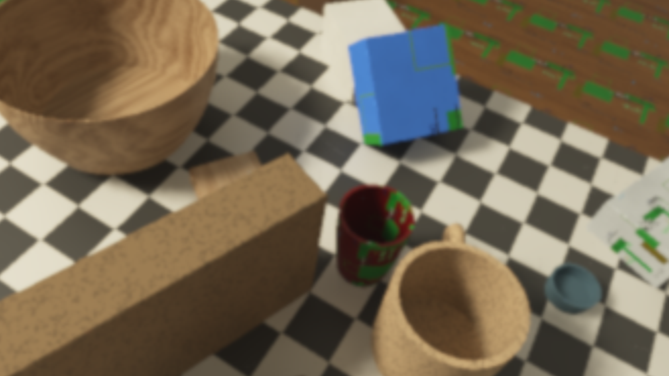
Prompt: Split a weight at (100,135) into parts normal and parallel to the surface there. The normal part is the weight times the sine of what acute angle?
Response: about 7°

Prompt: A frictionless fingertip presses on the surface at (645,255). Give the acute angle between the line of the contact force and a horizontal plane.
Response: about 0°

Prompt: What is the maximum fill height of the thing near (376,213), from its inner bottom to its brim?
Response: about 0.060 m

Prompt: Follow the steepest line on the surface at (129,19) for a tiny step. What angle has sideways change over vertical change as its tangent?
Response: about 17°

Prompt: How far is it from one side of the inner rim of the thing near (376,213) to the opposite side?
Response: about 0.045 m

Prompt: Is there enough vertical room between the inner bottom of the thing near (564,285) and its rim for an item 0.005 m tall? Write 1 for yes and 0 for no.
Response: 1

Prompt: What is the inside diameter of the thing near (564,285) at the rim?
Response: about 0.032 m

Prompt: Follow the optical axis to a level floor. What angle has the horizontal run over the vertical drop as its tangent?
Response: about 39°

